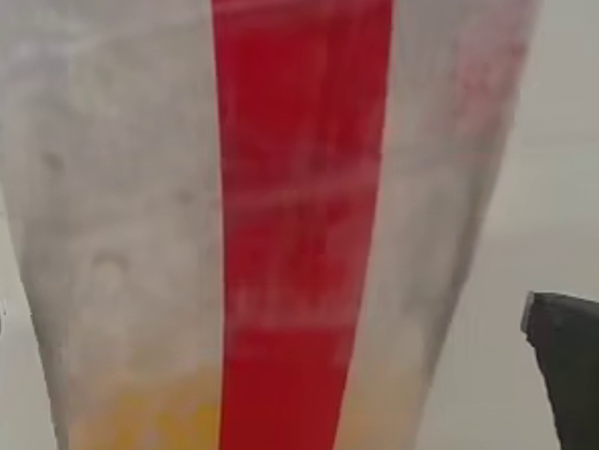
Tell me if pixel column 168, row 162 is farther away than pixel column 535, row 335.
=> Nope.
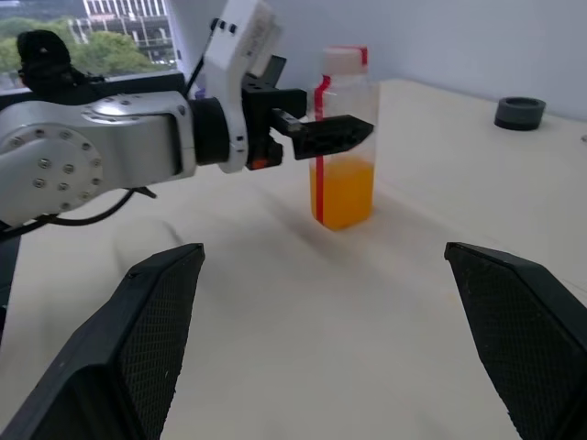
Tell me if pixel column 18, row 111 is farther away than pixel column 407, row 269.
=> Nope.
